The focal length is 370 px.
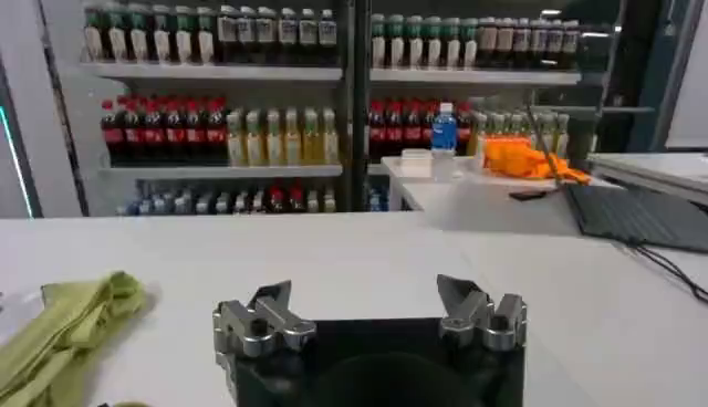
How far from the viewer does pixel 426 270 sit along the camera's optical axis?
0.516 metres

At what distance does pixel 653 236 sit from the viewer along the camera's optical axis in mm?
624

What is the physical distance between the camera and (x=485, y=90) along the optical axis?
1.731m

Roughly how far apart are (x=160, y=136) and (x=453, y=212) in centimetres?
110.9

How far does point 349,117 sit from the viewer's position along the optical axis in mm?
1279

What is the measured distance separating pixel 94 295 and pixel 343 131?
42.55 inches

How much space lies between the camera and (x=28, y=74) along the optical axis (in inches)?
67.23

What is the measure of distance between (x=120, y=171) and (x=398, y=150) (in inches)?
41.10

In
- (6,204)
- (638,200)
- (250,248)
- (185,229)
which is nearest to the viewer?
(250,248)

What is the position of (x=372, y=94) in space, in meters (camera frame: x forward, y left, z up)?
(1.587, -0.060, 0.501)

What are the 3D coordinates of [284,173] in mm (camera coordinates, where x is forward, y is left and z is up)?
(1388, 278, 140)

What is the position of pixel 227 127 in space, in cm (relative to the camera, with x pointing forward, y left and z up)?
(136.5, 49.0, 30.8)

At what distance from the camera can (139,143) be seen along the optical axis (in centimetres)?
132.0

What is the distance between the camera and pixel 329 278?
19.30 inches

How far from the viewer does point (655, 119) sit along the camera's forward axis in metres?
2.258

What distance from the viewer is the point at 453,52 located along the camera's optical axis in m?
1.399

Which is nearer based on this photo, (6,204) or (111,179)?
(111,179)

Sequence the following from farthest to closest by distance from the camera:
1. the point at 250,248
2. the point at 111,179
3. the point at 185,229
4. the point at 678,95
the point at 678,95, the point at 111,179, the point at 185,229, the point at 250,248

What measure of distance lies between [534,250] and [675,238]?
0.259 metres

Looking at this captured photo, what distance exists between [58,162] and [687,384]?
7.855ft

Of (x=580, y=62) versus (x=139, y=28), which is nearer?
(x=139, y=28)

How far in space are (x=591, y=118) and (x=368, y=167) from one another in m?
0.911

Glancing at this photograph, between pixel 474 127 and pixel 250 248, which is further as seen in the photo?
pixel 474 127
